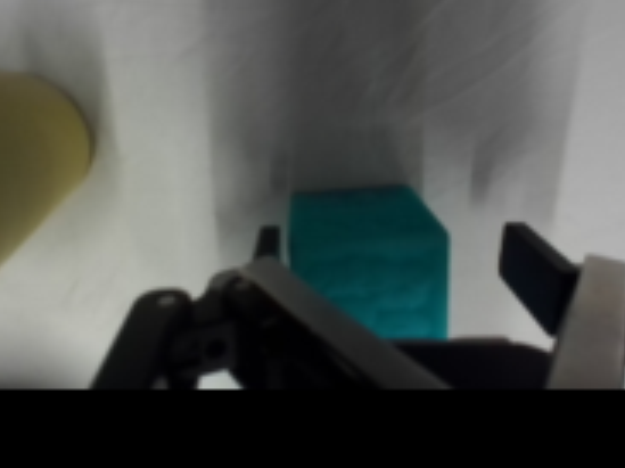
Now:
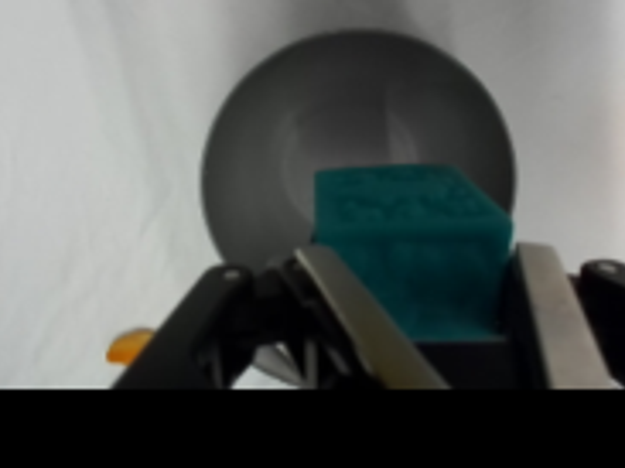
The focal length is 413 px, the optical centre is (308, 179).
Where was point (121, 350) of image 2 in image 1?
out of view
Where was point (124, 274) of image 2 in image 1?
out of view
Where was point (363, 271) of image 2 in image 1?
moved
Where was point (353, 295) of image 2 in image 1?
on the gripper
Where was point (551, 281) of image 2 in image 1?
on the gripper
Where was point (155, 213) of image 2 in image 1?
out of view
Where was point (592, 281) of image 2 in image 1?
on the gripper
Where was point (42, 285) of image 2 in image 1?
out of view
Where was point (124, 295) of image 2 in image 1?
out of view
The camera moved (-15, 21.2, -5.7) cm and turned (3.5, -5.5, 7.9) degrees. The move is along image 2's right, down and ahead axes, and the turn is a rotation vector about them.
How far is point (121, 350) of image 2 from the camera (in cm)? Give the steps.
Match in image 1: out of view, so can't triangulate
Depth ≈ 32.6 cm
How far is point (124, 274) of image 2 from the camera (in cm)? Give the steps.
Match in image 1: out of view, so can't triangulate
Depth ≈ 31.5 cm
